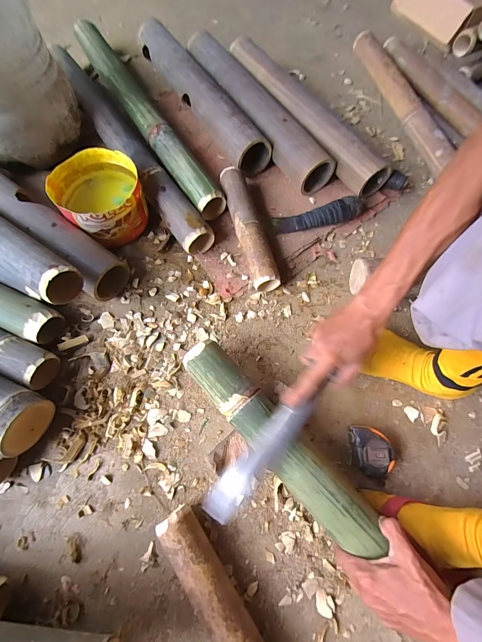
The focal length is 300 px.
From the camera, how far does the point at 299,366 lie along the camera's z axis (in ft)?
1.686

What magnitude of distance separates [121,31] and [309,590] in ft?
4.479

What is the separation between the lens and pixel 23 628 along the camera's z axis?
305 millimetres

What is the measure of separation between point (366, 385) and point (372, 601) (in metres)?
0.274

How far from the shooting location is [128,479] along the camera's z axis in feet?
1.458

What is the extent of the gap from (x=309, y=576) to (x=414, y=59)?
109.4 cm

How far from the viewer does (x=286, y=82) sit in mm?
654

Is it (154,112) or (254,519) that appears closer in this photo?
(254,519)

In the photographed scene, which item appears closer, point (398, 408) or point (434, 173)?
point (398, 408)

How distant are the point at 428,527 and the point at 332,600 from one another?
0.163 meters

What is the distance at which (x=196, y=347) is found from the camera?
0.441m

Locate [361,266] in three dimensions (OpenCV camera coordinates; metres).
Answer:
(0.209, -0.094, 0.516)

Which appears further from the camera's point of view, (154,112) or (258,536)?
(154,112)

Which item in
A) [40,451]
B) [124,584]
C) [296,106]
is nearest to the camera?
[124,584]

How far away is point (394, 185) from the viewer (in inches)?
24.20

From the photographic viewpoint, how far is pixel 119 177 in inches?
23.23

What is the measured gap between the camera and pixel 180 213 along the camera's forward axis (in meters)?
0.535

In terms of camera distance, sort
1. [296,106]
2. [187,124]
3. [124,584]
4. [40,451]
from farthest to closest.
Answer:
[187,124]
[296,106]
[40,451]
[124,584]

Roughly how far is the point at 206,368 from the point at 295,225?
349mm

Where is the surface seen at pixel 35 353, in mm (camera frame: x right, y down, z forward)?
(-311, 50, 452)

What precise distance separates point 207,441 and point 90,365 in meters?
0.233

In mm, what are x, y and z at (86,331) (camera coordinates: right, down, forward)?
(-269, 18, 520)

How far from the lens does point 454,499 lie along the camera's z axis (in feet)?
1.468
